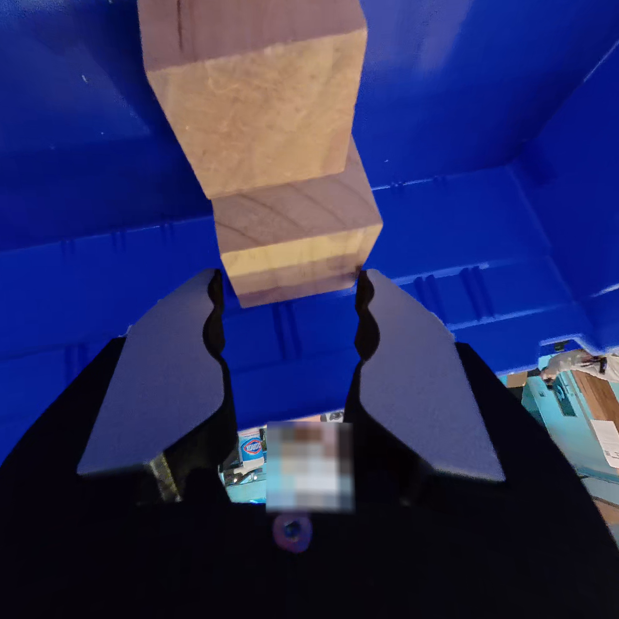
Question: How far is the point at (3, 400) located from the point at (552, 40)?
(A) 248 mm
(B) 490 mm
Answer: (A) 248 mm

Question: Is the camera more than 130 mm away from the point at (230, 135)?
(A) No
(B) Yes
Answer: (A) No

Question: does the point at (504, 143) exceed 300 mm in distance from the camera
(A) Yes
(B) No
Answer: (B) No

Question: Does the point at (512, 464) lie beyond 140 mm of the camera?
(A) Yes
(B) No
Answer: (B) No

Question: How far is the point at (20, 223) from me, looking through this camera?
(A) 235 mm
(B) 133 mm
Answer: (B) 133 mm

